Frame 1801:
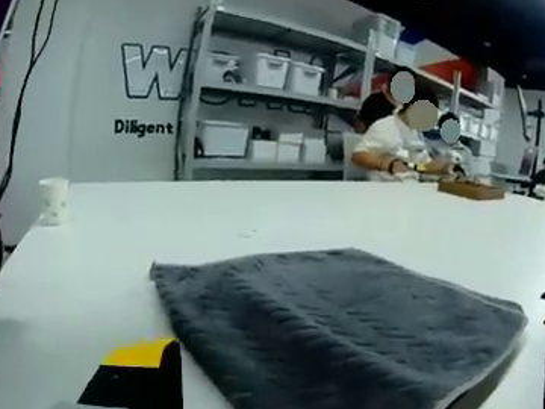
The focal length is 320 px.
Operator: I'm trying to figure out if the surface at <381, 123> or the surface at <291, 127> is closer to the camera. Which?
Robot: The nearer to the camera, of the surface at <381, 123> and the surface at <291, 127>, is the surface at <381, 123>.
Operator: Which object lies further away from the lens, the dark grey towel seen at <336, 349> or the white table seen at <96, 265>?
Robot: Between the dark grey towel seen at <336, 349> and the white table seen at <96, 265>, the object deeper in the scene is the white table.
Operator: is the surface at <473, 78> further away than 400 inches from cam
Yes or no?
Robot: No
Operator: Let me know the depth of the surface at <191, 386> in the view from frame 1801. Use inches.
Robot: Relative to the camera, the surface at <191, 386> in the view from frame 1801 sits at a depth of 9.0 inches.
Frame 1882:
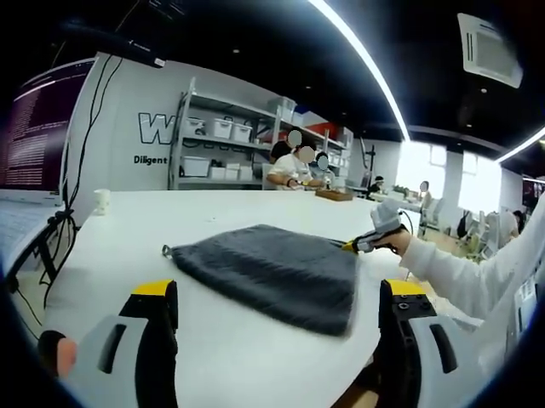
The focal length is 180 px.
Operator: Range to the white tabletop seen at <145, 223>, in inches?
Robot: Along the camera's viewing axis, the white tabletop seen at <145, 223> is 17.9 inches out.
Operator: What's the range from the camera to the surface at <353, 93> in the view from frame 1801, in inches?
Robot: Relative to the camera, the surface at <353, 93> in the view from frame 1801 sits at a depth of 126.6 inches.
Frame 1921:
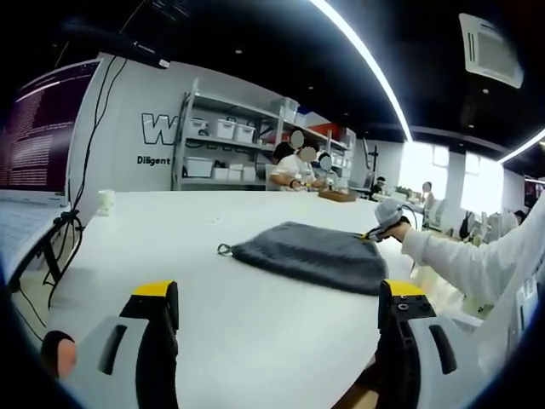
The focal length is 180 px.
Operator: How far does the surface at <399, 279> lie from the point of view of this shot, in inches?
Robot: The surface at <399, 279> has a depth from the camera of 12.8 inches.
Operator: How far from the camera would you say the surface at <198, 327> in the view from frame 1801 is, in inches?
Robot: Seen from the camera, the surface at <198, 327> in the view from frame 1801 lies at a depth of 11.1 inches.
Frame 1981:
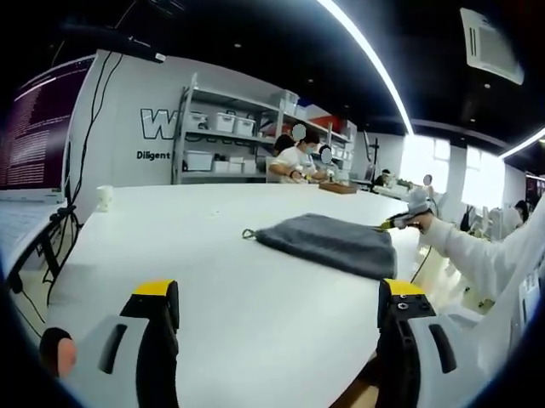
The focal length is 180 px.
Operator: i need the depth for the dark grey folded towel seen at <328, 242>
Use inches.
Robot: The range from the camera to the dark grey folded towel seen at <328, 242> is 16.3 inches.
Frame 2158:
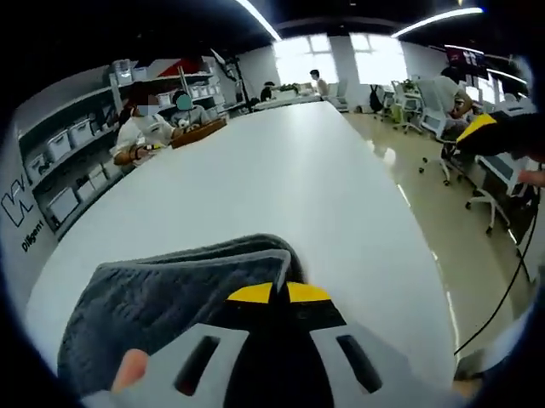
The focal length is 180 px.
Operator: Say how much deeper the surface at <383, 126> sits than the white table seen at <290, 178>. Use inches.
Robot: From the camera, the surface at <383, 126> is more distant than the white table seen at <290, 178> by 117.1 inches.
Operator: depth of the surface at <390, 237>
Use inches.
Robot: As far as I can tell, the surface at <390, 237> is 5.8 inches from the camera.
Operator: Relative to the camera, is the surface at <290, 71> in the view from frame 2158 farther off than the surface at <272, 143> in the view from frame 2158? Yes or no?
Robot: Yes
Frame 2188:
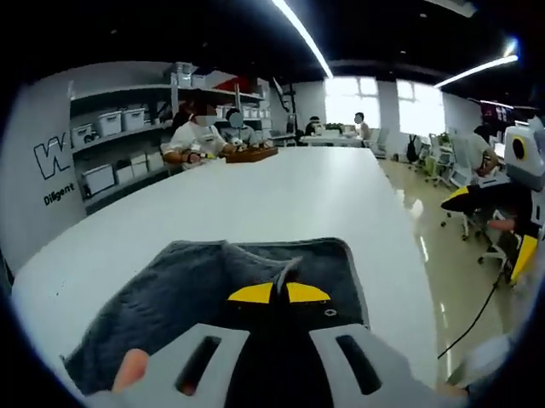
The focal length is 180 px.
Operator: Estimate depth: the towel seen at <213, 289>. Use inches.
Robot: The towel seen at <213, 289> lies at roughly 7.9 inches from the camera.
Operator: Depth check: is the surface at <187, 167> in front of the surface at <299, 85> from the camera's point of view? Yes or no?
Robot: Yes
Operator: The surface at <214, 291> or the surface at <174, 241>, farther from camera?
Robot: Ranking the surface at <214, 291> and the surface at <174, 241> by depth, the farther comes out as the surface at <174, 241>.
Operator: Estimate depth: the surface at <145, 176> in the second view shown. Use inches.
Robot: The camera sees the surface at <145, 176> in the second view shown at a depth of 82.3 inches.
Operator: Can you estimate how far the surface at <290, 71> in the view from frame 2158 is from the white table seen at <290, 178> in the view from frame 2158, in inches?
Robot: Between the white table seen at <290, 178> in the view from frame 2158 and the surface at <290, 71> in the view from frame 2158, the distance is 224.1 inches.
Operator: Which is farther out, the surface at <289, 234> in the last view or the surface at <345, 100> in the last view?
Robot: Seen from the camera, of the surface at <289, 234> in the last view and the surface at <345, 100> in the last view the further one is the surface at <345, 100> in the last view.
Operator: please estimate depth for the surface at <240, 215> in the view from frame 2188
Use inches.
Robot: The scene depth at the surface at <240, 215> in the view from frame 2188 is 16.5 inches.
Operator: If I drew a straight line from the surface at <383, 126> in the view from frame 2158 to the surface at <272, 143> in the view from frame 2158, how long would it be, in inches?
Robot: The surface at <272, 143> in the view from frame 2158 lies at a distance from the surface at <383, 126> in the view from frame 2158 of about 157.7 inches.
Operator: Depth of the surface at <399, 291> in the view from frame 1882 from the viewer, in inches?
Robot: Measured from the camera, the surface at <399, 291> in the view from frame 1882 is 3.0 inches away.
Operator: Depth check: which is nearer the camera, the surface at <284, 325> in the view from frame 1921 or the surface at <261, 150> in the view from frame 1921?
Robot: Between the surface at <261, 150> in the view from frame 1921 and the surface at <284, 325> in the view from frame 1921, the nearer to the camera turns out to be the surface at <284, 325> in the view from frame 1921.
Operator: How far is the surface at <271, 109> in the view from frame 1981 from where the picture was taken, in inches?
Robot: As far as I can tell, the surface at <271, 109> in the view from frame 1981 is 102.5 inches from the camera.
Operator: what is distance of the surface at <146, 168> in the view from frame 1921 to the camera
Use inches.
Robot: The surface at <146, 168> in the view from frame 1921 sits 81.3 inches from the camera.
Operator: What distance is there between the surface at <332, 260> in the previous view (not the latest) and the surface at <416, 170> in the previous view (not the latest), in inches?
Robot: A string stretched from the surface at <332, 260> in the previous view (not the latest) to the surface at <416, 170> in the previous view (not the latest) would measure 91.1 inches.
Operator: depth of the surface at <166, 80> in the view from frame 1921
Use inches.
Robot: The distance from the camera to the surface at <166, 80> in the view from frame 1921 is 73.7 inches.
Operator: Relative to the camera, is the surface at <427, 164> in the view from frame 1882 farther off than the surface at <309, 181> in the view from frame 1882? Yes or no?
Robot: Yes
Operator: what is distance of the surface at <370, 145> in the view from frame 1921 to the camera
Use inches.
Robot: The surface at <370, 145> in the view from frame 1921 appears at a camera distance of 226.2 inches.
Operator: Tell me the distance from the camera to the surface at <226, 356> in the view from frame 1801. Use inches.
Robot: Measured from the camera, the surface at <226, 356> in the view from frame 1801 is 9.8 inches away.
